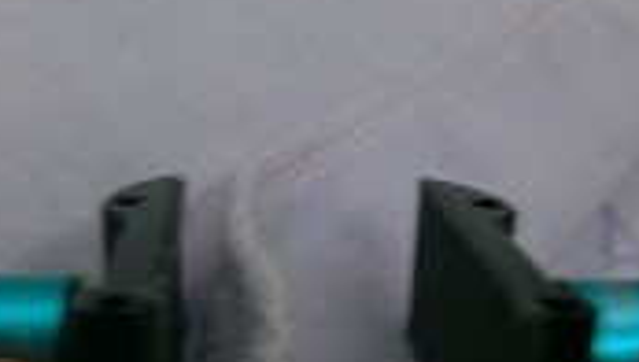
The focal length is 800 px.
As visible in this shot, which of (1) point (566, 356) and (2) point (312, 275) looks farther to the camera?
(2) point (312, 275)

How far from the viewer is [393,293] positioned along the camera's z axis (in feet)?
0.361

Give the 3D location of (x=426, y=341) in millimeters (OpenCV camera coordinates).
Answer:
(12, 19, 97)

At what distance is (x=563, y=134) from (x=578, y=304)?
0.085m

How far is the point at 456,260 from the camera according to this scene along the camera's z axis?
0.292 feet

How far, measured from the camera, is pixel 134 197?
93mm

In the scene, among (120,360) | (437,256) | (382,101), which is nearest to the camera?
(120,360)

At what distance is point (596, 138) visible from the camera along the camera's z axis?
6.22 inches

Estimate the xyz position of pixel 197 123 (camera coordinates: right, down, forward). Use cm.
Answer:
(-1.8, -0.8, 11.6)

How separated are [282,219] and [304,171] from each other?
0.011 m

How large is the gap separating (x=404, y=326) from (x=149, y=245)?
41mm

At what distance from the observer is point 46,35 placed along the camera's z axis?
114mm

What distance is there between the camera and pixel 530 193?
138 millimetres

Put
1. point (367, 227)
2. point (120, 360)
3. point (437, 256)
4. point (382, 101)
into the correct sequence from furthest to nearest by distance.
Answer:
point (382, 101) > point (367, 227) > point (437, 256) > point (120, 360)

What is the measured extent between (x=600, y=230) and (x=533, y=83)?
0.033m

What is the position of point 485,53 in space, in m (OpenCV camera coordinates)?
(0.032, -0.025, 0.161)

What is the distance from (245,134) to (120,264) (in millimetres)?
47

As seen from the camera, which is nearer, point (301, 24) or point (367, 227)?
point (367, 227)

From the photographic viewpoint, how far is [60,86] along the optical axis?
4.28 inches

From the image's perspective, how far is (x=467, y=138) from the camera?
14.1 cm

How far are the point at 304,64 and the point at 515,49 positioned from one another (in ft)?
0.169

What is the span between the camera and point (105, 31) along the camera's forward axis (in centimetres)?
12.1

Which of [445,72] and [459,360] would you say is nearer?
[459,360]
